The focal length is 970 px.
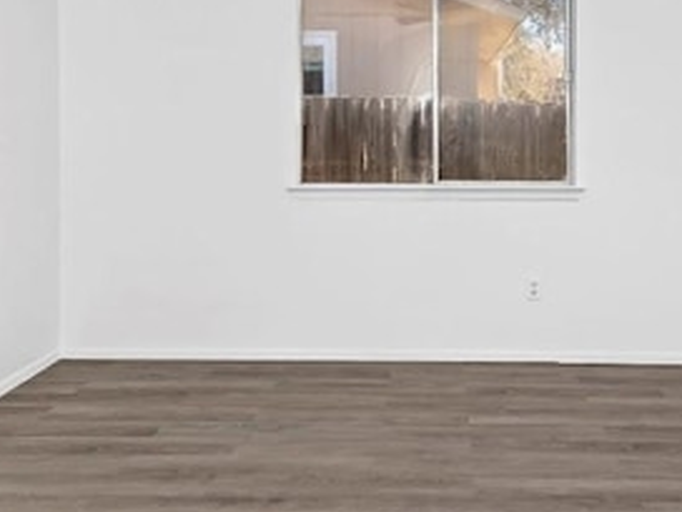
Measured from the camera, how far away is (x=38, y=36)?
484 centimetres

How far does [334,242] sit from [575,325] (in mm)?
1302

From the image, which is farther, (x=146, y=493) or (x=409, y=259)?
(x=409, y=259)

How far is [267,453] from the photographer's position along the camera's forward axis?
3610mm

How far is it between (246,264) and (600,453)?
2206mm

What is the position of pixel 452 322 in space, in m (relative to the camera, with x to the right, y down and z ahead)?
(0.58, 0.34, 4.99)

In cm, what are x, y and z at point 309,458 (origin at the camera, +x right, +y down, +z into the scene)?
(-11, 72, 354)

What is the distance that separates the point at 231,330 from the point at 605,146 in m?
2.13

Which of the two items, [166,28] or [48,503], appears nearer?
[48,503]

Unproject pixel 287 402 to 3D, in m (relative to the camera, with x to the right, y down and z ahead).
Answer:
(-0.23, 0.63, 4.27)

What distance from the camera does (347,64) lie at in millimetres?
5026

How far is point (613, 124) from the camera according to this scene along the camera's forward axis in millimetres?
4799

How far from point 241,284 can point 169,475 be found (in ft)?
5.83

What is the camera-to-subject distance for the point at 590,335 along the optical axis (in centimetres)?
490

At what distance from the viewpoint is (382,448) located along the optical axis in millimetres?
3630

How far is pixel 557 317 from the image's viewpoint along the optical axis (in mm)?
4910

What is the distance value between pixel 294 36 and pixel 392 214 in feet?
3.42

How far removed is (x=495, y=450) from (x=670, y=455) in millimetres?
633

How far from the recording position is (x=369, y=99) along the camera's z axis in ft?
16.5

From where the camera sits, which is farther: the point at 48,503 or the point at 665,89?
the point at 665,89

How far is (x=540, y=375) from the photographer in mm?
4670
